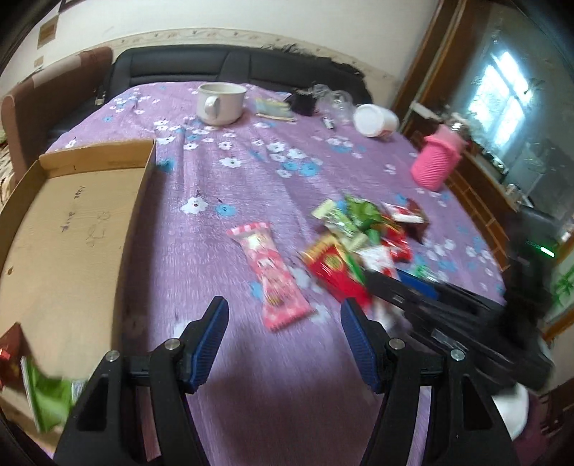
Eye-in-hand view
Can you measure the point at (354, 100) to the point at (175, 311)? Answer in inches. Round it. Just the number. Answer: 63
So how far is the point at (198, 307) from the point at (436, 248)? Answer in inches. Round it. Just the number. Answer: 13
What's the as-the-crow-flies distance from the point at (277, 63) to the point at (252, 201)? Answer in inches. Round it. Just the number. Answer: 52
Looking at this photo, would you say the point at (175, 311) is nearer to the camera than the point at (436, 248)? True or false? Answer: true
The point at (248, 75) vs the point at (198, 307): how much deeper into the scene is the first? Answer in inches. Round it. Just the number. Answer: 35
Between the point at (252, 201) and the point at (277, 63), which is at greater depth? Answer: point at (277, 63)
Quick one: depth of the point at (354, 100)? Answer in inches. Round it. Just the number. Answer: 49
